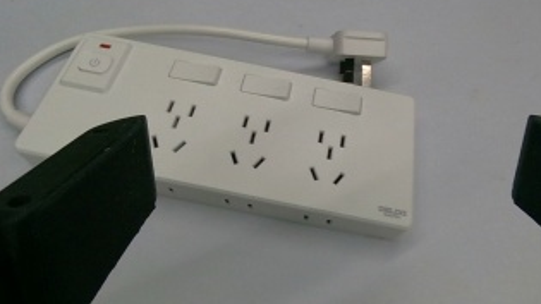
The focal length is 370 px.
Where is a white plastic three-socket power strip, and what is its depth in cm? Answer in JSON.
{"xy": [229, 133], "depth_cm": 20.8}
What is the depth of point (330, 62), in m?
0.271
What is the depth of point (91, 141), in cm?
7.8
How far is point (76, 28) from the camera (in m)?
0.264
